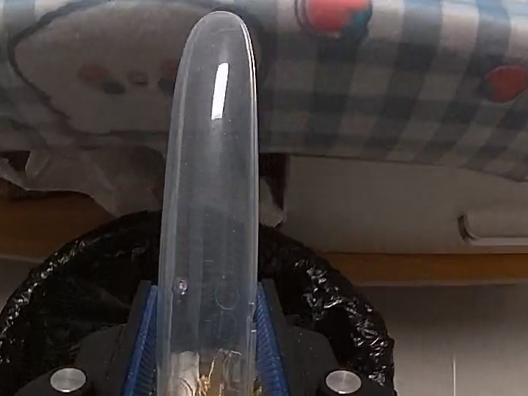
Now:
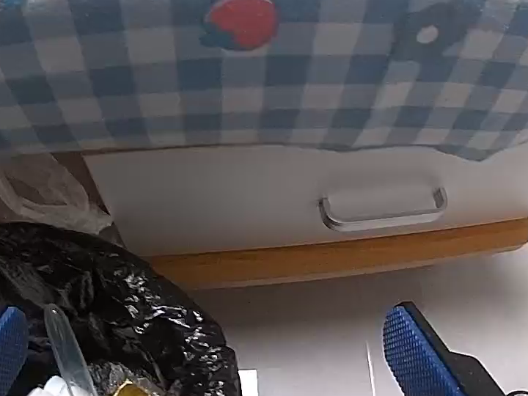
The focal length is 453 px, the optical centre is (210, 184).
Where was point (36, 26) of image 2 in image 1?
[364, 55]
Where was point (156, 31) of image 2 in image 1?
[449, 78]
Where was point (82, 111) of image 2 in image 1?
[357, 126]
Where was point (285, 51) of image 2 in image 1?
[521, 107]
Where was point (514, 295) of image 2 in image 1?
out of view
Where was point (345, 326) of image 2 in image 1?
[436, 333]
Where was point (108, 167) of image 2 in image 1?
[306, 169]
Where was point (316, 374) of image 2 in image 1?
[407, 374]
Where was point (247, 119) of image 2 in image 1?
[469, 149]
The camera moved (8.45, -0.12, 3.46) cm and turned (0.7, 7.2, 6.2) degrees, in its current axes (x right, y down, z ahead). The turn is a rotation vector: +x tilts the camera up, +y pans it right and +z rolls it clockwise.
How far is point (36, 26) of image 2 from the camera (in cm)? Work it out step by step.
In image 1: (364, 55)
Lens distortion: too large to triangulate
Depth ≈ 12.5 cm
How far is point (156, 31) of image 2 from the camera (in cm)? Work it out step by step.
In image 1: (449, 78)
Lens distortion: too large to triangulate
Depth ≈ 13.2 cm
